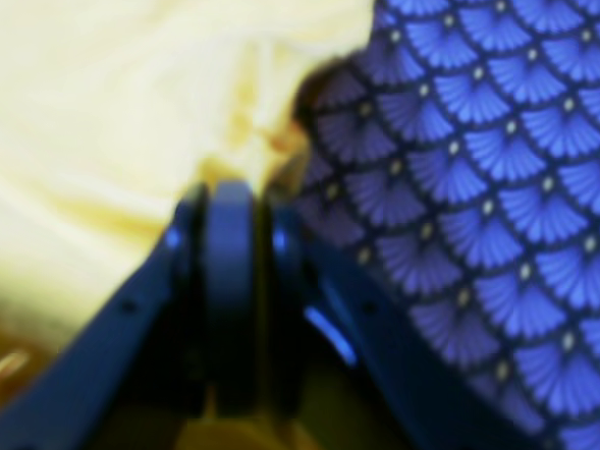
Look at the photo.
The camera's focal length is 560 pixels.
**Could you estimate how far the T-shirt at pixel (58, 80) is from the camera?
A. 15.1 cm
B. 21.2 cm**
B

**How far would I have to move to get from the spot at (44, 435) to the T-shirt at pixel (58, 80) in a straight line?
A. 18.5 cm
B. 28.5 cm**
A

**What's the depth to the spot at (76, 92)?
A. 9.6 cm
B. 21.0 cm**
B

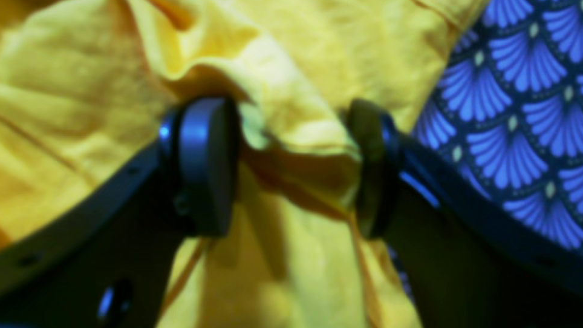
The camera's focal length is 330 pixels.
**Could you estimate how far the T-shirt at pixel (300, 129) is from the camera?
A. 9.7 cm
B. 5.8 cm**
A

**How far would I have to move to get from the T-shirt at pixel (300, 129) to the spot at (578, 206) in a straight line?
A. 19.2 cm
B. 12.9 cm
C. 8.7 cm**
B

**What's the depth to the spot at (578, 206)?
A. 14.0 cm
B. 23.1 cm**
A

